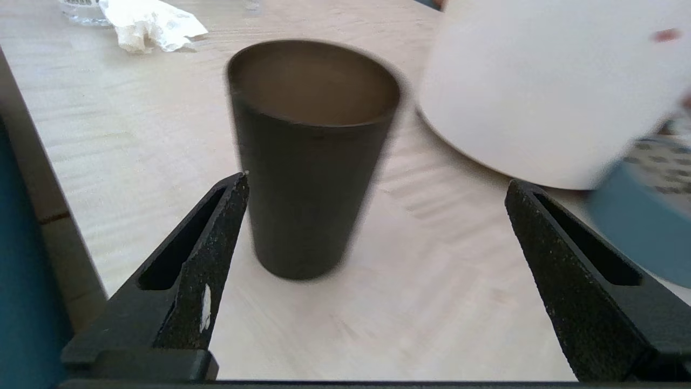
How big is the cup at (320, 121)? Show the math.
Real size ≈ 12.5 cm
Opposite edges: (307, 40), (343, 260)
Size in the image = √((343 − 307)² + (260 − 40)²) = 223 px
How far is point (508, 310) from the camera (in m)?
0.22
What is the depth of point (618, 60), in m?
0.24
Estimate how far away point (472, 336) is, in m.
0.20
